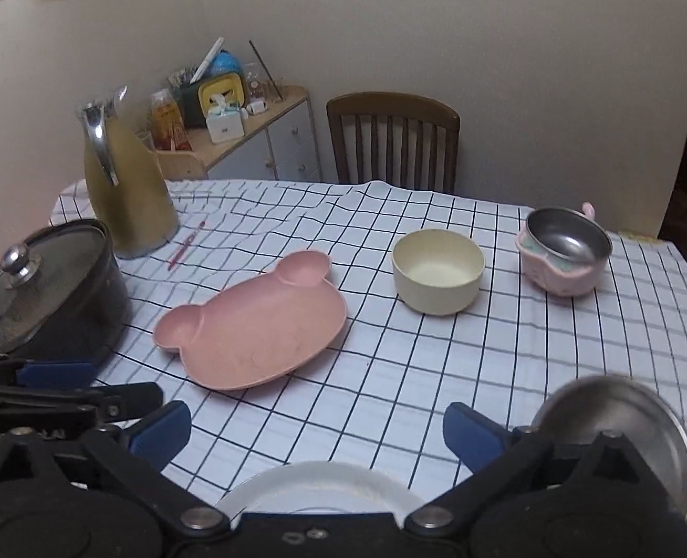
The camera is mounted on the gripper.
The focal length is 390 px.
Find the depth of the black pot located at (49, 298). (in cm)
36.0 centimeters
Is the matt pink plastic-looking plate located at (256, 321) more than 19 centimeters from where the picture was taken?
yes
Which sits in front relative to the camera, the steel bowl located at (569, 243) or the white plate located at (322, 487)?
the white plate
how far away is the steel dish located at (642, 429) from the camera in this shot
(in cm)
27.5 centimeters
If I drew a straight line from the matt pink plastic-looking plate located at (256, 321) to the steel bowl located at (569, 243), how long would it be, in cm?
43.8 centimeters
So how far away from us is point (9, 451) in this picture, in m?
0.057 meters
